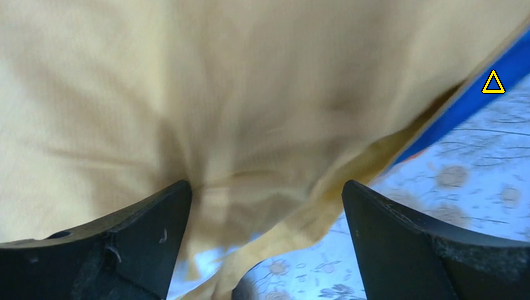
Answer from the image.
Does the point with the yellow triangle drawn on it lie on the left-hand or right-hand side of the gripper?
Right
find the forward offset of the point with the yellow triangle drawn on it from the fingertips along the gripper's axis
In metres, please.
About 0.082 m
